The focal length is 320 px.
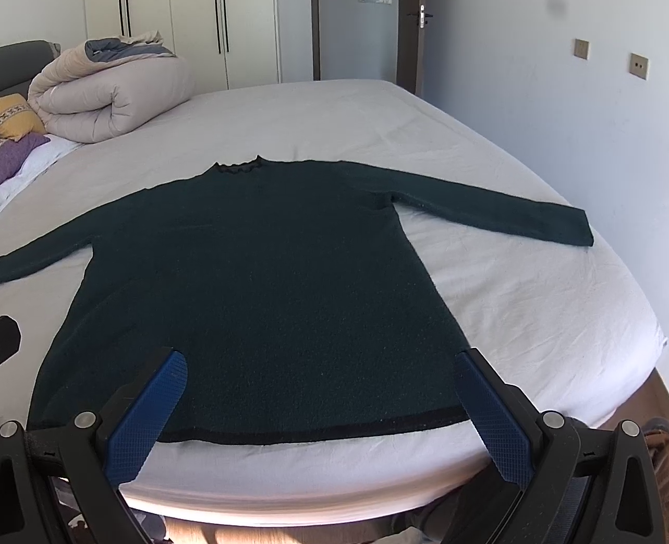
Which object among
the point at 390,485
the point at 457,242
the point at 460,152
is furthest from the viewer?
the point at 460,152

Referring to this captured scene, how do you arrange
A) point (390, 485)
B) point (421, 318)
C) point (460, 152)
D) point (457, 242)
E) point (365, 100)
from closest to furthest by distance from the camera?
point (390, 485)
point (421, 318)
point (457, 242)
point (460, 152)
point (365, 100)

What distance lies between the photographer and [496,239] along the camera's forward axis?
556 mm

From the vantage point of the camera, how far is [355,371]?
1.195 feet

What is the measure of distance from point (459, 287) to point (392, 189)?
0.28 meters

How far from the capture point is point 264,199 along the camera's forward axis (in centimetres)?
63.3

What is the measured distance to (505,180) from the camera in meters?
0.76

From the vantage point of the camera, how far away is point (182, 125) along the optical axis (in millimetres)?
1119

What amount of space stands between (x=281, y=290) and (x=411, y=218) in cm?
30.3

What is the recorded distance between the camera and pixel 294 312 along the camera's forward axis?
1.389 feet

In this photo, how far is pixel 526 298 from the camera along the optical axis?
0.45m

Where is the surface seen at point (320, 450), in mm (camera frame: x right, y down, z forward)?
(-12, 188, 302)

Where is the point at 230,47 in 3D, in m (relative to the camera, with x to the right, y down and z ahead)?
(-0.817, -1.801, 2.029)

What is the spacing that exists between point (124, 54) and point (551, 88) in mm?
2459

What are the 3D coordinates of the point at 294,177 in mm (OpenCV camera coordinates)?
(-90, -213, 703)

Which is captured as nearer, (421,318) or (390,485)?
(390,485)

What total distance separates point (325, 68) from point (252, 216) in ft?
11.55

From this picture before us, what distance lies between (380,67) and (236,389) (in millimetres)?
4109

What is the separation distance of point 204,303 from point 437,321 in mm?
321

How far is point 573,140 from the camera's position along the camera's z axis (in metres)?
1.44

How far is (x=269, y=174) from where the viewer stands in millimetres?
711

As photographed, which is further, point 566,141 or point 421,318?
point 566,141

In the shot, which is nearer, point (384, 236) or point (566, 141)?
point (384, 236)
